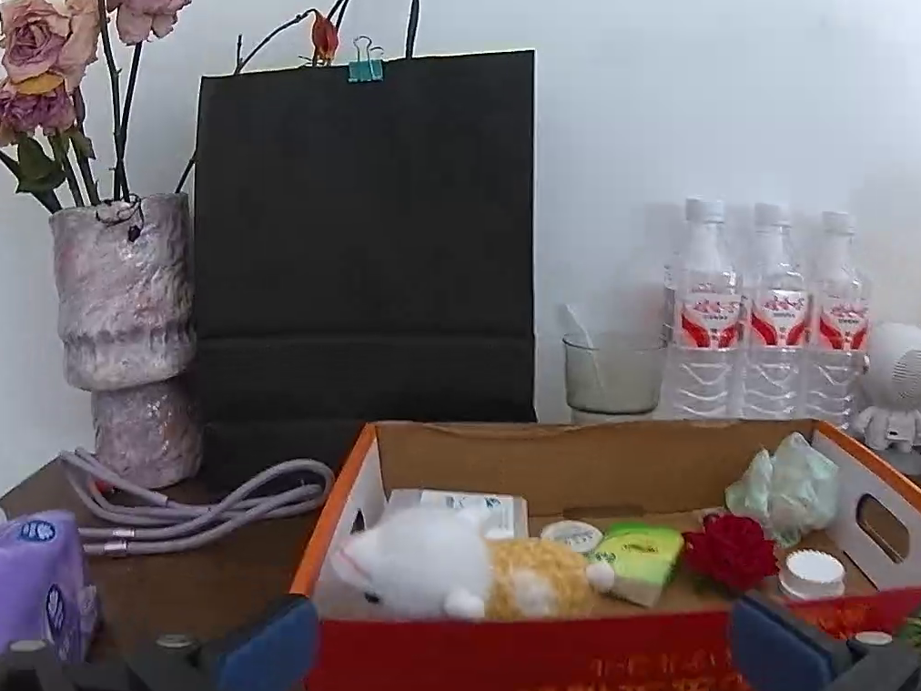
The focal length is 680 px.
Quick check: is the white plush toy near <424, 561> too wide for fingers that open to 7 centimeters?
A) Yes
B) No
B)
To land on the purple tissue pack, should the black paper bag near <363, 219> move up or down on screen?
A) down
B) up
A)
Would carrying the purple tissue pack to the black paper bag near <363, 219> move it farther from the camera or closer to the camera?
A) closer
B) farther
B)
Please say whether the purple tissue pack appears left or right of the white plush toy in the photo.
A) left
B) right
A)
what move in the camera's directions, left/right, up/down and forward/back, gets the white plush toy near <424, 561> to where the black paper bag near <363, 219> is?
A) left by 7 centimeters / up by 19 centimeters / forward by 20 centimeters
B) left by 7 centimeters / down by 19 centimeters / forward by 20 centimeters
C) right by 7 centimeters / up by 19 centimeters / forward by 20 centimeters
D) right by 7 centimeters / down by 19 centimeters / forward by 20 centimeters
A)
